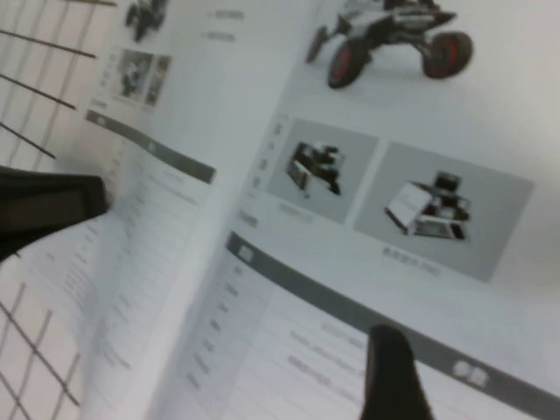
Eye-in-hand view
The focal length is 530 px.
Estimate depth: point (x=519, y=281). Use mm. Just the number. 159
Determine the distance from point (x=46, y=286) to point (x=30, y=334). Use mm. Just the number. 37
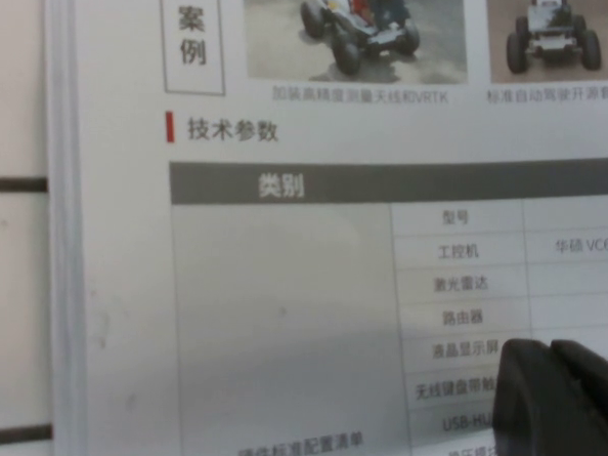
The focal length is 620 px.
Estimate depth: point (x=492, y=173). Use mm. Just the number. 142
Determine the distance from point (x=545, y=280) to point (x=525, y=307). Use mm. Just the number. 8
